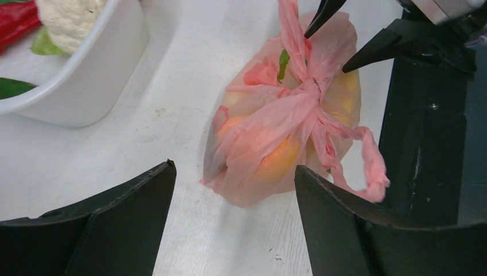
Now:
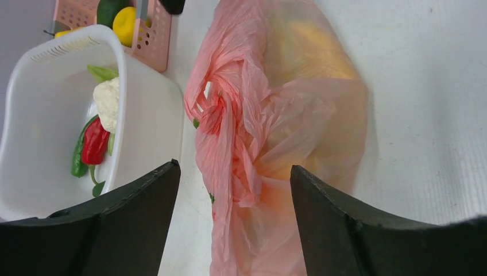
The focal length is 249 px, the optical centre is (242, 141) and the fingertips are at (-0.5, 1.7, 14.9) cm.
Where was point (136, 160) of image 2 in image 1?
[90, 79]
